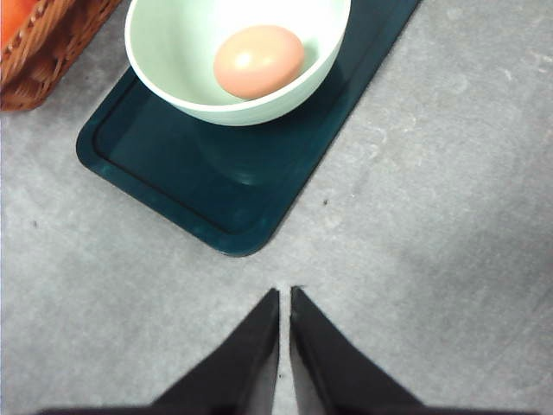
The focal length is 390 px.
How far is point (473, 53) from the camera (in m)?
0.263
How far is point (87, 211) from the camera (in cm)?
27.4
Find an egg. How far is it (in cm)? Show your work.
Location: (260, 60)
Opposite edges: (217, 81), (299, 40)
Size in pixels = √((299 - 217)² + (81 - 40)²) = 92 px
Real size ≈ 5.6 cm
Depth = focal length · real size / size in pixels = 390 · 5.6 / 92 = 23.7 cm
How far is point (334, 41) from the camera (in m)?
0.210
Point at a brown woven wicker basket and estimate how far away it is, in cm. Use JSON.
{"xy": [22, 68], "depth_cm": 24.4}
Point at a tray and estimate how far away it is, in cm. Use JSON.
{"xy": [227, 183], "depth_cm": 26.0}
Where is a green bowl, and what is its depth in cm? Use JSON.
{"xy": [174, 36], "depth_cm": 26.2}
